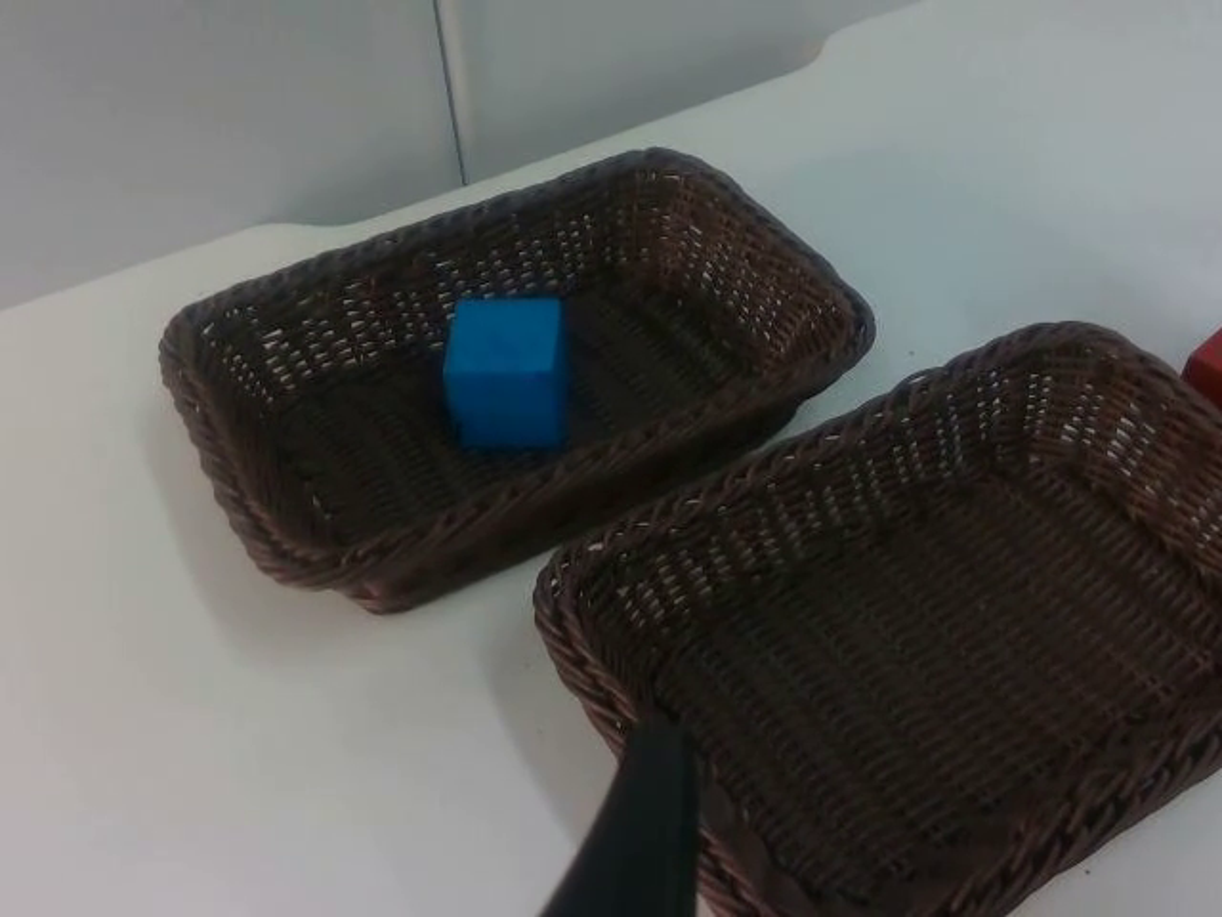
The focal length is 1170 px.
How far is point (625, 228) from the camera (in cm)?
63.0
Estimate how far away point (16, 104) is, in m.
0.597
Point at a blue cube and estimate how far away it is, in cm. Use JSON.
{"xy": [506, 373], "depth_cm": 51.3}
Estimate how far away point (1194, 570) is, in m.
0.499
